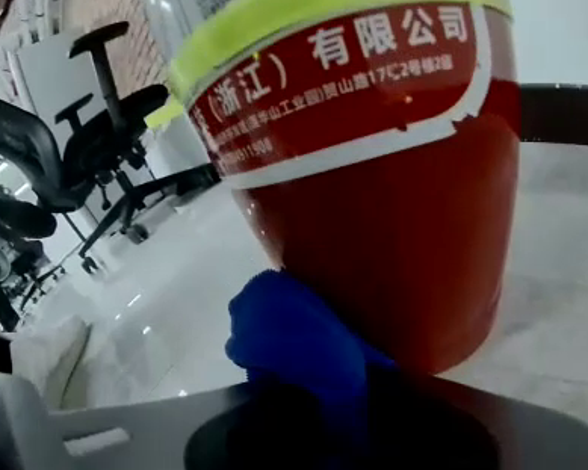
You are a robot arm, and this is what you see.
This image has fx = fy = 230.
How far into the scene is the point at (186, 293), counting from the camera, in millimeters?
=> roughly 288 mm
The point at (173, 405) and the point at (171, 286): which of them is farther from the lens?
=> the point at (171, 286)
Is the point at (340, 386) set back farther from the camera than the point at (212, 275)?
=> nope
